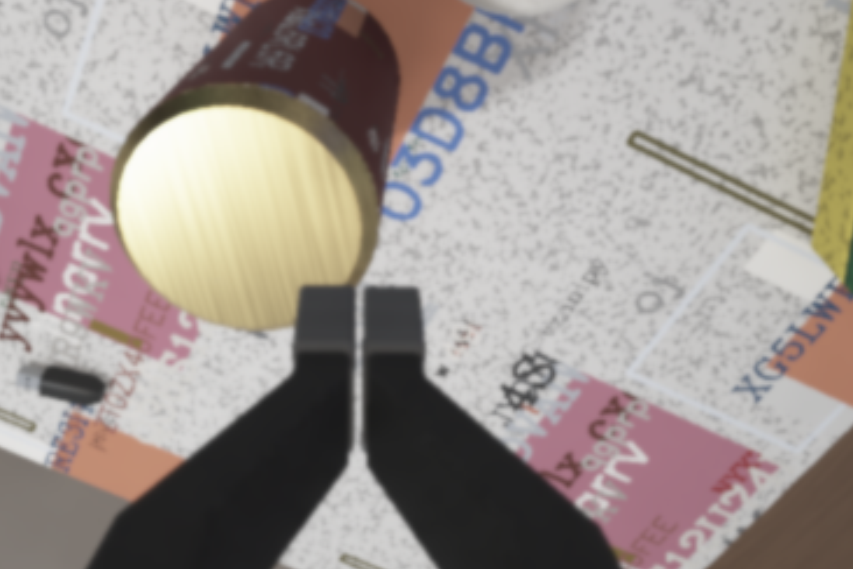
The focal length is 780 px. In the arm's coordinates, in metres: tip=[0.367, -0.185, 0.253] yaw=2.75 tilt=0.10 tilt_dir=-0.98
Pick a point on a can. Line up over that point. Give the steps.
Can: pixel (264, 164)
Going straight down, the gripper lands at: (403, 53)
Gap right in the picture ~ -0.027 m
Gap up in the picture ~ 0.006 m (as if seen from straight overhead; perspective puts the point's pixel below the landing spot)
Picture right, in the arm's axes = (cos(yaw), sin(yaw)) = (cos(2.75), sin(2.75)) = (-0.924, 0.382)
Picture up, in the arm's axes = (-sin(yaw), cos(yaw)) = (-0.382, -0.924)
Move = gap right * picture right + gap up * picture up = -0.027 * (-0.924, 0.382) + 0.006 * (-0.382, -0.924) = (0.023, -0.016) m
Target = tip + move = (0.367, -0.185) + (0.023, -0.016) = (0.390, -0.201) m
Length of the move = sqrt(0.023**2 + (-0.016)**2) = 0.028 m
Lined up to begin with (within 0.02 m)? 0.028 >= 0.02, so no
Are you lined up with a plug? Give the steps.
Plug: pixel (64, 383)
Going straight down, the gripper lands at: (403, 53)
Gap right in the picture ~ -0.148 m
Gap up in the picture ~ -0.154 m
Picture right, in the arm's axes = (cos(yaw), sin(yaw)) = (cos(2.75), sin(2.75)) = (-0.924, 0.382)
Picture up, in the arm's axes = (-sin(yaw), cos(yaw)) = (-0.382, -0.924)
Move = gap right * picture right + gap up * picture up = -0.148 * (-0.924, 0.382) + (-0.154) * (-0.382, -0.924) = (0.196, 0.086) m
Target = tip + move = (0.367, -0.185) + (0.196, 0.086) = (0.563, -0.099) m
Length of the move = sqrt(0.196**2 + 0.086**2) = 0.214 m
Lined up (within 0.02 m)? 0.214 >= 0.02, so no
